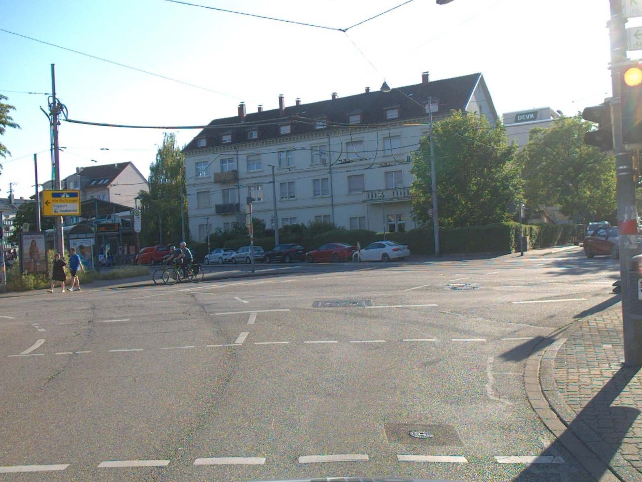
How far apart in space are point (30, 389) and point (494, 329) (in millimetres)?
6532

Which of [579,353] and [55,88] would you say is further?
[55,88]

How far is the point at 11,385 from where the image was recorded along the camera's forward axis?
728cm

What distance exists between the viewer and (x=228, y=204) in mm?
77711

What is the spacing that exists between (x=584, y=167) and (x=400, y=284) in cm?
6444

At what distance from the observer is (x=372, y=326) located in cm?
1073

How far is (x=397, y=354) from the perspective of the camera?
8279mm

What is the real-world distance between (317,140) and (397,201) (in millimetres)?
11736

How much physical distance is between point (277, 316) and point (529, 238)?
40.6 metres

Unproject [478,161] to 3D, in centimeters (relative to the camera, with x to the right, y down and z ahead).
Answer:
(1176, -564, 4820)

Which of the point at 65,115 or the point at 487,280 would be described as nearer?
the point at 487,280

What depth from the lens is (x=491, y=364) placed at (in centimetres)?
762

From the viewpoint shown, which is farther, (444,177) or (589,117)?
(444,177)

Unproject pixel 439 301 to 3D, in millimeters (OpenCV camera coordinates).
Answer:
(2506, 1228, 13718)

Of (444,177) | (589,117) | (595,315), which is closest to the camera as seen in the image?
(589,117)

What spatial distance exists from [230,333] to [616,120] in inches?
247

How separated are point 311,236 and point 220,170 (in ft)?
88.7

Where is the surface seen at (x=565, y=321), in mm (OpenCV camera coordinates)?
(3992, 1249, 10550)

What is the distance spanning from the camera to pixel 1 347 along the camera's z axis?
10.3m

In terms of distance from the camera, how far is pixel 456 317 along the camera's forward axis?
37.5ft

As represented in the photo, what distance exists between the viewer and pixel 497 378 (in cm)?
684

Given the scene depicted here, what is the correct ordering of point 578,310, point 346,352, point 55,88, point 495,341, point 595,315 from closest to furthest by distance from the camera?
point 346,352
point 495,341
point 595,315
point 578,310
point 55,88

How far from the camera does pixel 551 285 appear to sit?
54.1ft
